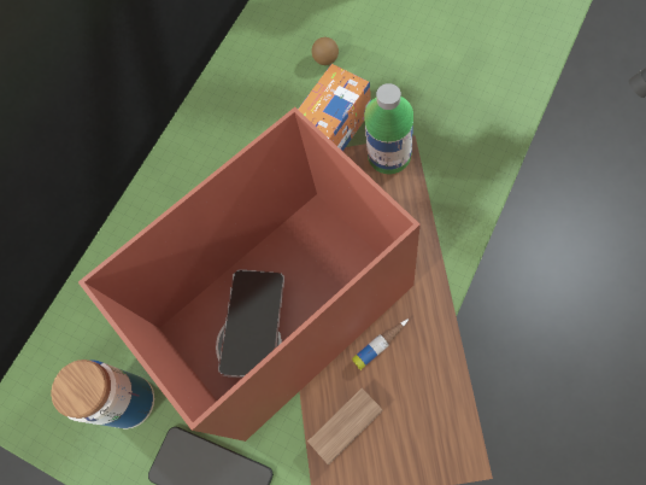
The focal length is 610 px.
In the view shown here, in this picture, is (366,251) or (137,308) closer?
(137,308)

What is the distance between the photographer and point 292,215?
0.880 m

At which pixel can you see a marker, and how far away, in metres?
(376, 346), 0.784 metres

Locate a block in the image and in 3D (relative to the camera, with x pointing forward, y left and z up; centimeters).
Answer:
(345, 426), at (75.1, -2.8, -22.8)

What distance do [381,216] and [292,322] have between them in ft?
0.708

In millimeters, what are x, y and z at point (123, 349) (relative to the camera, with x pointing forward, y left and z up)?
(841, 273, -146)

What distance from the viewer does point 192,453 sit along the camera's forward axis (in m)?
0.774

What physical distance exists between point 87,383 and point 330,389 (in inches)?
11.57

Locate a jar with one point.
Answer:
(101, 395)

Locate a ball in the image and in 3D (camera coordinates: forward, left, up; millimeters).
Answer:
(324, 51), at (935, -3, 294)

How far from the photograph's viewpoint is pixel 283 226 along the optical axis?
2.873 ft

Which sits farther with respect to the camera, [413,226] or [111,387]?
[111,387]

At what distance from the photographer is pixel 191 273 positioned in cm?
79.1

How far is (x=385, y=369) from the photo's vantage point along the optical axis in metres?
0.791

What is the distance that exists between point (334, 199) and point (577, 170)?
3.728 feet

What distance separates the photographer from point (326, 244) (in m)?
0.859

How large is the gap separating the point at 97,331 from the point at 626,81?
1651 millimetres

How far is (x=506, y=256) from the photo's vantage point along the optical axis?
5.369ft

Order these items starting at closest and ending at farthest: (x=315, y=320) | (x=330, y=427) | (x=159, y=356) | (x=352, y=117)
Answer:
(x=315, y=320) < (x=159, y=356) < (x=330, y=427) < (x=352, y=117)

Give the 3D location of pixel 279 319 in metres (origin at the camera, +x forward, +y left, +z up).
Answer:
(0.797, 0.057, -0.100)

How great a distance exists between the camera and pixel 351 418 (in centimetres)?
75.4
